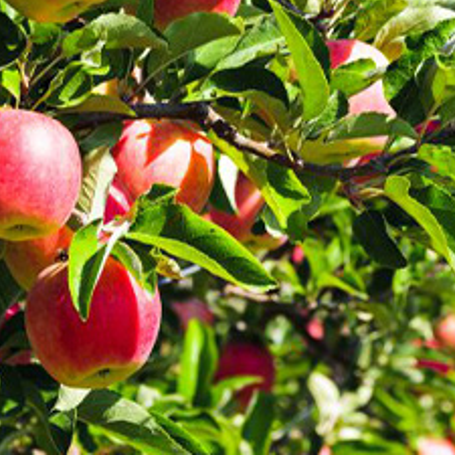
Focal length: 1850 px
A ruler laid along the green leaf located at (199, 243) would read about 8.5 centimeters.
The distance between the lens and the green leaf located at (199, 243) is 100.0 centimeters.
